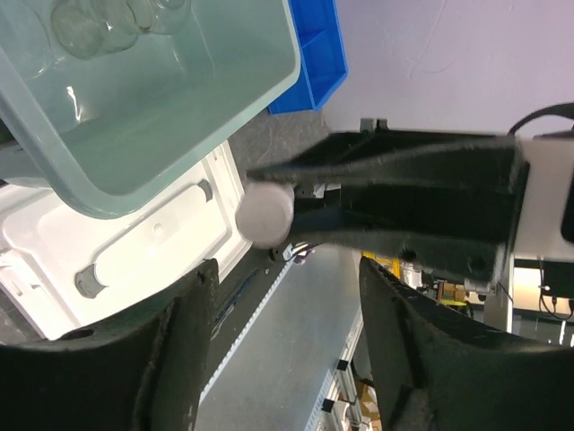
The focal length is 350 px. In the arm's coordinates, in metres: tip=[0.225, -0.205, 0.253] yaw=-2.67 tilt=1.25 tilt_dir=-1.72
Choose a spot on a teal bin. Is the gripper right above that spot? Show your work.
Teal bin: at (108, 126)
Spot straight below the gripper: (19, 245)
Error right in the image ~ 0.068 m
Error up in the image ~ 0.109 m
Image right, in the arm's axes = (cos(yaw), sin(yaw)) = (cos(-2.67), sin(-2.67)) = (-0.891, -0.454)
Image up, in the arm's axes = (-sin(yaw), cos(yaw)) = (0.454, -0.891)
Move = error right * image right + error up * image up = 0.068 * (-0.891, -0.454) + 0.109 * (0.454, -0.891) = (-0.011, -0.128) m
Goal = tip + move = (0.225, -0.205) + (-0.011, -0.128) = (0.214, -0.333) m
Distance to move = sqrt((-0.011)**2 + (-0.128)**2) = 0.128 m
Lined up (within 0.02 m)? 0.128 >= 0.02, so no
